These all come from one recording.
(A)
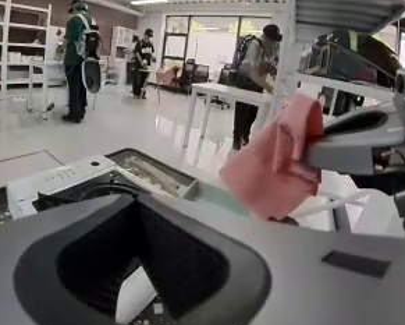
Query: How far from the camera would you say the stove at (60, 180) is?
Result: 0.38 metres
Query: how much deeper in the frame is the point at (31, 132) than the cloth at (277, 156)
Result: 1.62 metres
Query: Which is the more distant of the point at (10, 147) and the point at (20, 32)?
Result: The point at (20, 32)
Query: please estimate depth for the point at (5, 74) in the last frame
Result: 2.64 metres
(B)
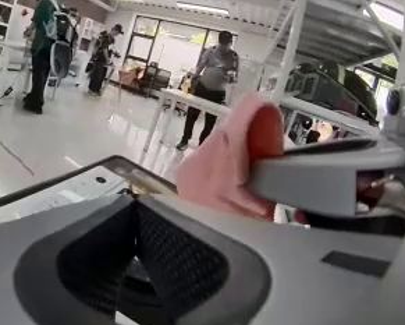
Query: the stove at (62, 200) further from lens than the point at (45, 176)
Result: No
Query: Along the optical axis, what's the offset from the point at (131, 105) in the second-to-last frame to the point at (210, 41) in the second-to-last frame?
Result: 1.19 metres
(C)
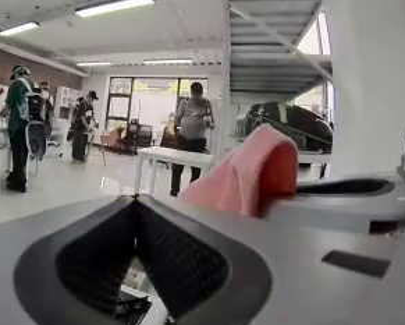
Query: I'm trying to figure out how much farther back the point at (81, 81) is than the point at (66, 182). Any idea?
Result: 2.22 metres
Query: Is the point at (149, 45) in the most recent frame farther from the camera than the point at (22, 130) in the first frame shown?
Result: Yes
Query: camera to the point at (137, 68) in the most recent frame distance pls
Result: 4.78 metres
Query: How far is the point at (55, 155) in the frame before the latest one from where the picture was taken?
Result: 1.54 metres
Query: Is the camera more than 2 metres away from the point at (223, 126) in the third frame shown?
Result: No
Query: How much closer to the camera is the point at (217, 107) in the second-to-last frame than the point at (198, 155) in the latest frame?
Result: 0.40 metres
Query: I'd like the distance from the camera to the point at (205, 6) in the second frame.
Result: 3.72 metres
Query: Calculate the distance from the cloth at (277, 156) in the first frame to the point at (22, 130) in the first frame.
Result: 2.61 metres
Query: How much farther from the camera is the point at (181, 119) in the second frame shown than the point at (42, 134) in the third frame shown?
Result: 2.67 metres
